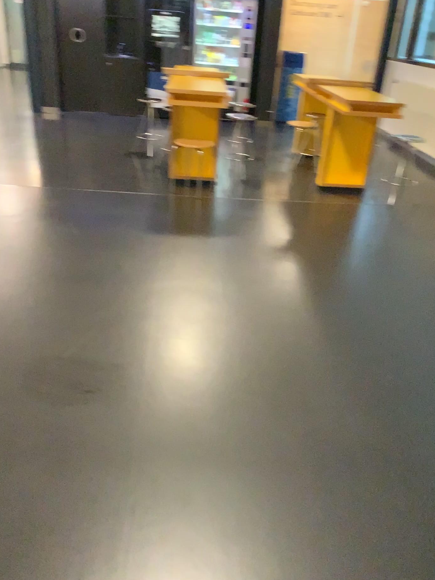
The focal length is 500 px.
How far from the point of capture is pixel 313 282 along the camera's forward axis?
3140 millimetres

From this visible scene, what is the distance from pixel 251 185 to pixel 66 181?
1.75 m

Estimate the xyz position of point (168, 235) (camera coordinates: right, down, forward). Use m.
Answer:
(-0.35, -0.40, 3.66)

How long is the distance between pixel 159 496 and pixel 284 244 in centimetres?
235

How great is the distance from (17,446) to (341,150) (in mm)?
4077

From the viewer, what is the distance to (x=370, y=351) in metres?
2.50

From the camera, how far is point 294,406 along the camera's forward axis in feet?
6.87

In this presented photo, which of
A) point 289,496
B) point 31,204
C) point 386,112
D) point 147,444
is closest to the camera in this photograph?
point 289,496

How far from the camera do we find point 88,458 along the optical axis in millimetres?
1771

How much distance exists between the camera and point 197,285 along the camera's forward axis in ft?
9.83

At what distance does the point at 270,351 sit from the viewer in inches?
96.3

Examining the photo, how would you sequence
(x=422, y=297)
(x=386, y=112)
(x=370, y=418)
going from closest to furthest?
(x=370, y=418), (x=422, y=297), (x=386, y=112)

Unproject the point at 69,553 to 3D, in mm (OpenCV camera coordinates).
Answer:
(-427, 759, 1457)

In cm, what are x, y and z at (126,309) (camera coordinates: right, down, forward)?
(-49, 10, 270)

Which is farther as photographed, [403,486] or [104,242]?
[104,242]

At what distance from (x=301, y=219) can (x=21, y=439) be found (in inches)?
117

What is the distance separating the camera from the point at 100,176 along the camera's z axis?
4.89m

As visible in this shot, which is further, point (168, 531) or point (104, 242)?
point (104, 242)

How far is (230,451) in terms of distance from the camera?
6.04 ft

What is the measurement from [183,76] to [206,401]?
3408 millimetres

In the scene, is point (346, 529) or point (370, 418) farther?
point (370, 418)

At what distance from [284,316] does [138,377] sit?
0.95 meters

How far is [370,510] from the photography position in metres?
1.65
